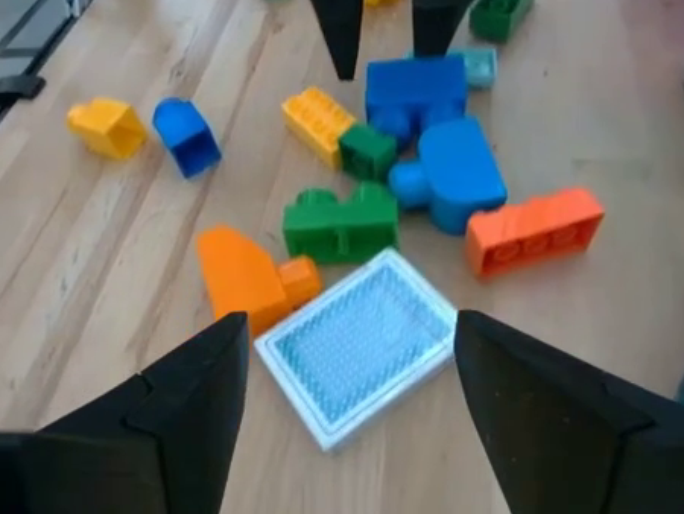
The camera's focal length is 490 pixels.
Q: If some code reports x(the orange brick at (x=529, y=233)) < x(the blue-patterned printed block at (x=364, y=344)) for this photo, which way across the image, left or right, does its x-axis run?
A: left
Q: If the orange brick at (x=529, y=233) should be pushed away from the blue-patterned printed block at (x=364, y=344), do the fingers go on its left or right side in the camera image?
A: left
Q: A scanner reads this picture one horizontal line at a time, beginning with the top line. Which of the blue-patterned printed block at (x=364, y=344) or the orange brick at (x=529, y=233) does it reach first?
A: the orange brick
